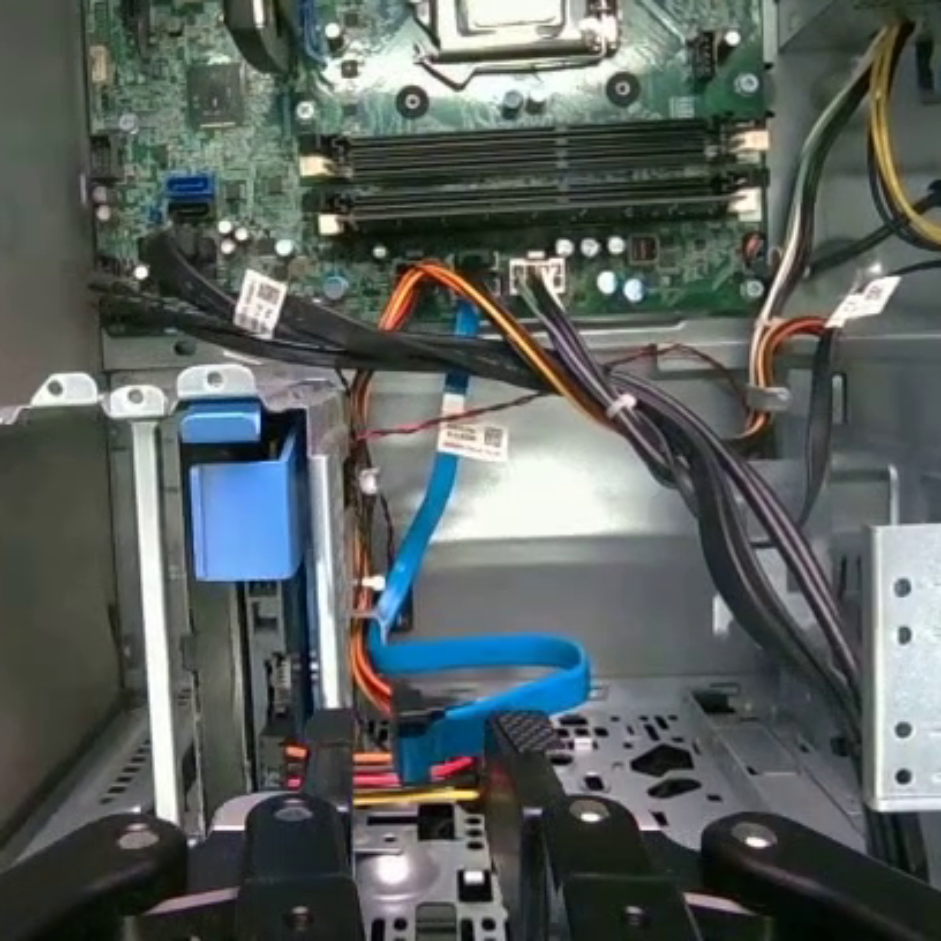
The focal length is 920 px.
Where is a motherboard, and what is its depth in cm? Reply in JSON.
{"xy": [379, 51], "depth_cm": 33.2}
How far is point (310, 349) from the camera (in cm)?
27.8
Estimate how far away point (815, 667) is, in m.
0.223
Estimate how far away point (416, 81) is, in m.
0.332
